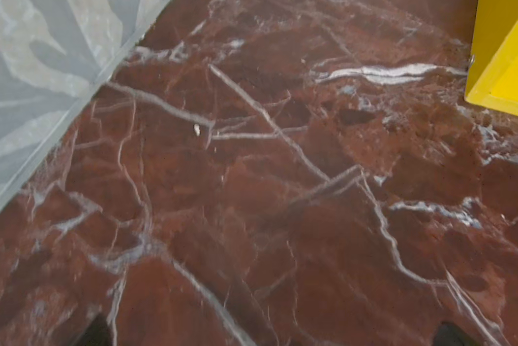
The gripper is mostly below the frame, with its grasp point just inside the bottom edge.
Along the gripper's forward direction, how far do the fingertips have left to the marble at (x=277, y=201)?
4.9 in
